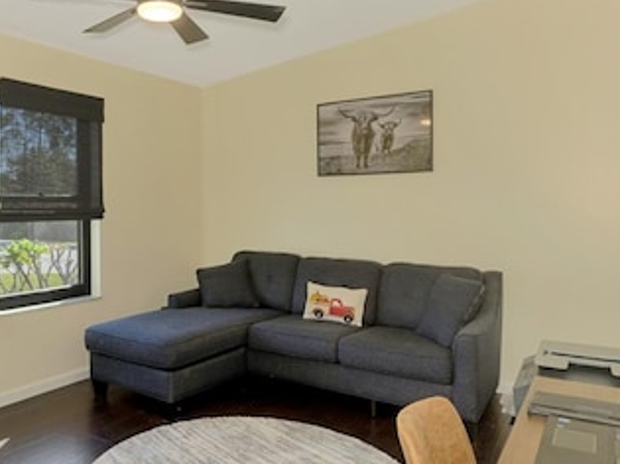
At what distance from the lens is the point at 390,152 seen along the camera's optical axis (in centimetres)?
470

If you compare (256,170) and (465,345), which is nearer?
(465,345)

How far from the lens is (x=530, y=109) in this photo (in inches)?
170

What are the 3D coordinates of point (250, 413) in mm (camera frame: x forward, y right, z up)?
(3793, -400, -1154)

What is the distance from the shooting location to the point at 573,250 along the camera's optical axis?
13.9ft

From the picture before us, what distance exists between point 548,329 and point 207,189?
2903 mm

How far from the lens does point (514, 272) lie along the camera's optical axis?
441 cm

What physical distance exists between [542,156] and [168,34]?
265cm

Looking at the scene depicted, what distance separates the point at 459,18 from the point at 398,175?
1.19 m

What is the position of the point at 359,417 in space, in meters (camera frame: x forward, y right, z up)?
(3.86, 0.27, -1.15)

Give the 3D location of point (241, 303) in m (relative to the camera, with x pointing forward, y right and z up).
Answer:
(4.75, -0.58, -0.58)

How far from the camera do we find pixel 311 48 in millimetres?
4765

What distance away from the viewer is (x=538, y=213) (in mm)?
4315

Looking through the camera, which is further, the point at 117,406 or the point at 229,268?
the point at 229,268

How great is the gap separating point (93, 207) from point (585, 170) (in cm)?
333

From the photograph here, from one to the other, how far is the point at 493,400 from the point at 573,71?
2189 mm

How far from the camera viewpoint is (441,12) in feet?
14.6

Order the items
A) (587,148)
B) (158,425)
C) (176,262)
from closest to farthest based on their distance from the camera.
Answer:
1. (158,425)
2. (587,148)
3. (176,262)

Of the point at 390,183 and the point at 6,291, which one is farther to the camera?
the point at 390,183

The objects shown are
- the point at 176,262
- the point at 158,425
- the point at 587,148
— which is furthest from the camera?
the point at 176,262

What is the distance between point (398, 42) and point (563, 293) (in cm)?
209

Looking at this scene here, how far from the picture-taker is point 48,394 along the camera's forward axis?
383 cm

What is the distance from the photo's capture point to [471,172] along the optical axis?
176 inches
